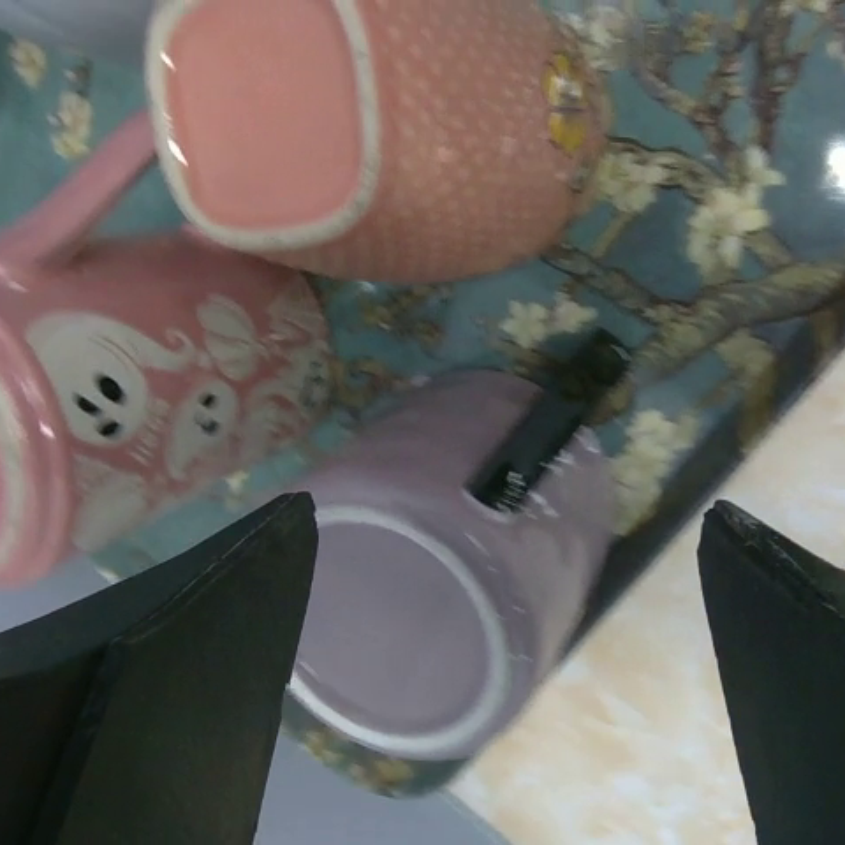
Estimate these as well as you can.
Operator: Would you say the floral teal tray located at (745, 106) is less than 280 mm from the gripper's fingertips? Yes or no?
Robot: Yes
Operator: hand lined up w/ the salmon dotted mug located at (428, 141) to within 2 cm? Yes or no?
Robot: No
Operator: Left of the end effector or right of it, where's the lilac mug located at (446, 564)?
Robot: Left
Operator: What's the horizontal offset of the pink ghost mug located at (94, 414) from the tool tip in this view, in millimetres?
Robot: Left: 96 mm
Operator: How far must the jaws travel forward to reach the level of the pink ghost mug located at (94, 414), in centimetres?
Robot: About 3.5 cm
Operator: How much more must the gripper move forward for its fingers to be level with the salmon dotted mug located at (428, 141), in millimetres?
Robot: About 49 mm
